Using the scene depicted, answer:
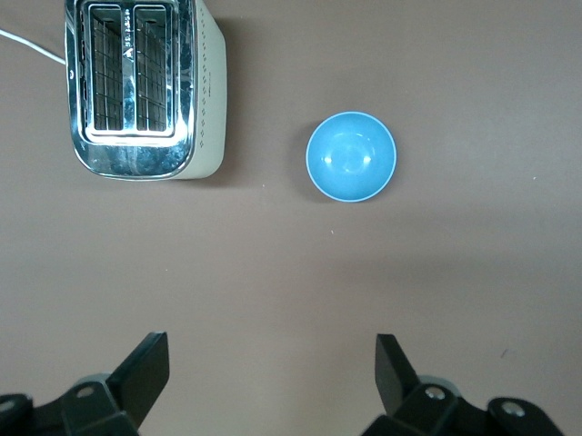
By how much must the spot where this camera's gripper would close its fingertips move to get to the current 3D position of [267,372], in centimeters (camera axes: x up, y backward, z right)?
(-21.4, -47.8, -3.7)

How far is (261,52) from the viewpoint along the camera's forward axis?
0.568 metres

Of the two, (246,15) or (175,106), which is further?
(246,15)

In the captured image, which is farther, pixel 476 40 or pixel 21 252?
pixel 21 252

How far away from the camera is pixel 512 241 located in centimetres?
59.2

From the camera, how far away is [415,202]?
59.2 centimetres

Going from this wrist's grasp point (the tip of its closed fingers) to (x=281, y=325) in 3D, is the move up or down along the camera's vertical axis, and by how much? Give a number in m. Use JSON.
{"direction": "down", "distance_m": 0.123}

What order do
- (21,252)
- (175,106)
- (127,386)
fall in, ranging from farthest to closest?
(21,252)
(175,106)
(127,386)

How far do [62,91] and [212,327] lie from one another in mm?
479

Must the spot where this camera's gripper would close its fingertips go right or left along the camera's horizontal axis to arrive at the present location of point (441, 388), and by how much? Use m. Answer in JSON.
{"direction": "right", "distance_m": 0.056}

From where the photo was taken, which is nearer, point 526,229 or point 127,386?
point 127,386

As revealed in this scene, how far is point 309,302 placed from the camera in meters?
0.621

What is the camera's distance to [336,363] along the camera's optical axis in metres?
0.634

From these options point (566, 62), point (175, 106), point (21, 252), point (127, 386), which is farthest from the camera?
point (21, 252)

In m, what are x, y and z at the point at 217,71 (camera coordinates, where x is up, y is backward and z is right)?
(0.212, -0.494, -0.107)

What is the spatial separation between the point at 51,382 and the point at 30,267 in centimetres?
22.5

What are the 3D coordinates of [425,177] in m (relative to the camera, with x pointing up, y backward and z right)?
(0.074, -0.586, 0.219)

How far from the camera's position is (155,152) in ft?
1.372

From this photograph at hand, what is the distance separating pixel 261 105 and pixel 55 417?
21.25 inches

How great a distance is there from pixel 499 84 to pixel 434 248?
28.4 centimetres

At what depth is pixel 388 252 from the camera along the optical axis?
604 mm

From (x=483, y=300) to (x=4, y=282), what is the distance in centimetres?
85.9

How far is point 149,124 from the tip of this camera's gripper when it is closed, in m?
0.376

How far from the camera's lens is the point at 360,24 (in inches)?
21.90

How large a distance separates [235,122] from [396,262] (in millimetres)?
361

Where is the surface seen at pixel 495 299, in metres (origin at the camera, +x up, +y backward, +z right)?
(-0.134, -0.607, 0.349)

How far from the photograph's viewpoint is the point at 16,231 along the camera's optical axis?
624mm
